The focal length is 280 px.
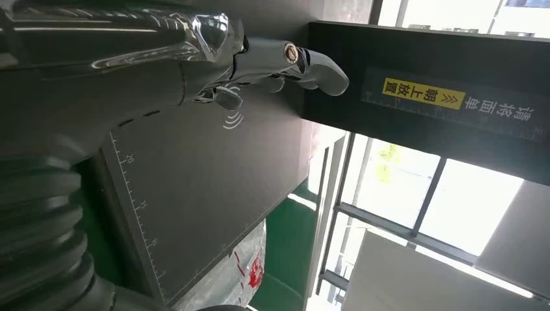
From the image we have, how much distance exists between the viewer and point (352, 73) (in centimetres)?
27.6

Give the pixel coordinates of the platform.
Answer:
(194, 181)
